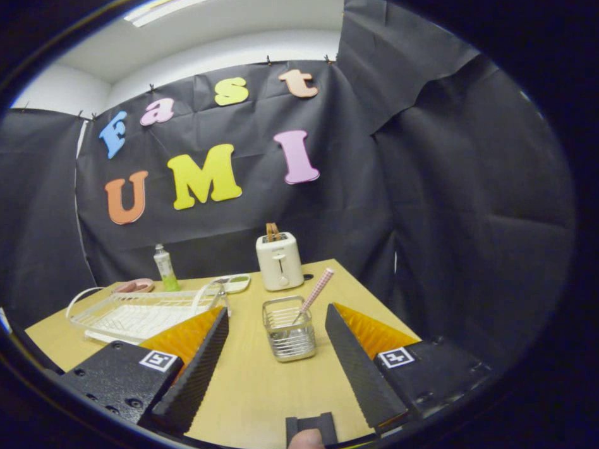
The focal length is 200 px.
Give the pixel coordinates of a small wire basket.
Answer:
(289, 334)

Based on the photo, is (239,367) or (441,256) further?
(441,256)

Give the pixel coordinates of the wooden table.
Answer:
[253, 389]

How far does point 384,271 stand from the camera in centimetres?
95.1

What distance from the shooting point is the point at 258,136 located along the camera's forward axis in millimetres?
865

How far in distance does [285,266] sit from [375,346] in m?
0.50

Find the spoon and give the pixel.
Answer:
(314,293)

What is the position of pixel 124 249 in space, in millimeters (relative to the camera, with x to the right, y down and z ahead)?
(-905, 144, 762)

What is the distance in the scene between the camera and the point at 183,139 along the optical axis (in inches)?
31.65

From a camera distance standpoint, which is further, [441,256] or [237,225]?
[237,225]

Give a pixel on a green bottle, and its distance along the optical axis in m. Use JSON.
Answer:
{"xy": [165, 268], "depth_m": 0.596}

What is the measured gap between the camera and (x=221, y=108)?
82.5 cm

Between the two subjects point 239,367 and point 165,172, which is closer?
point 239,367

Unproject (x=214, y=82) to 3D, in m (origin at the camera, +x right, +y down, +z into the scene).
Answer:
(-0.450, -0.950, 0.802)

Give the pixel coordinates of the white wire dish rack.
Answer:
[139,312]

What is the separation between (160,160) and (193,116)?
0.32 metres

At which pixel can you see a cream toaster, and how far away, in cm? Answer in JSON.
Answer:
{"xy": [278, 261], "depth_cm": 57.0}

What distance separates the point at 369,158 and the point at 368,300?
763 millimetres

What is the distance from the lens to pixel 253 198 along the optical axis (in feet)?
2.85

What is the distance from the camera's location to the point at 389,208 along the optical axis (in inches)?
36.09

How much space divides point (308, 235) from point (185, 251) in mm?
574

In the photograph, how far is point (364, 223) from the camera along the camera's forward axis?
92.5 cm

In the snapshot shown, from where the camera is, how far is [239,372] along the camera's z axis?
8.58 inches
